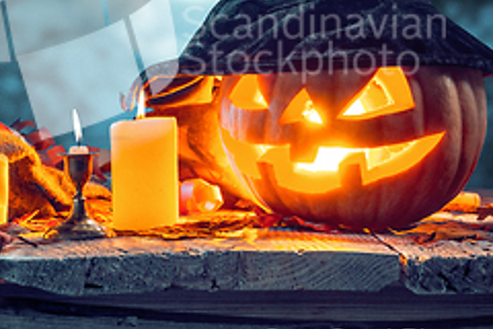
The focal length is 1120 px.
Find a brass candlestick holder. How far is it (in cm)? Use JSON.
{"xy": [79, 202], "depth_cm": 97.7}
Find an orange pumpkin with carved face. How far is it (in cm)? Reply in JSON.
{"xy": [356, 140], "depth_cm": 95.4}
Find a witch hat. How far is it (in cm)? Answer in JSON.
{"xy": [327, 1], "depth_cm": 100.0}
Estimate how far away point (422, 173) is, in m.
0.964
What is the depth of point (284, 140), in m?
0.972
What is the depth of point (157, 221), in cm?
98.7
